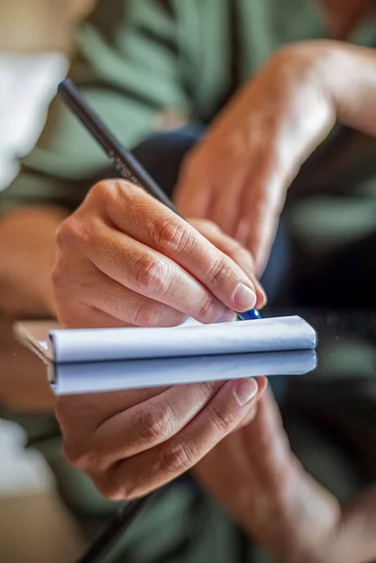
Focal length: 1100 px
z offset the black pen at x=119, y=155 from the spot at x=11, y=460	13.5 centimetres
distance the small notebook at x=170, y=353 to the black pen at x=119, y=155	12.2 centimetres
d(the spot at x=274, y=383, the spot at x=26, y=263)	30.9 centimetres
Distance (the spot at x=11, y=460, the spot at x=115, y=296)	10.9 centimetres
